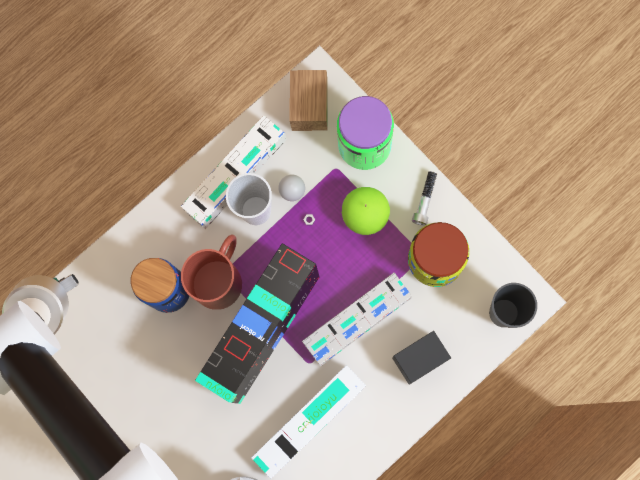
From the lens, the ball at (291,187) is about 1.6 m away.
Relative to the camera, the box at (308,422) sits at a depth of 1.6 m.
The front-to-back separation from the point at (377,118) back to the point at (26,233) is 1.1 m.
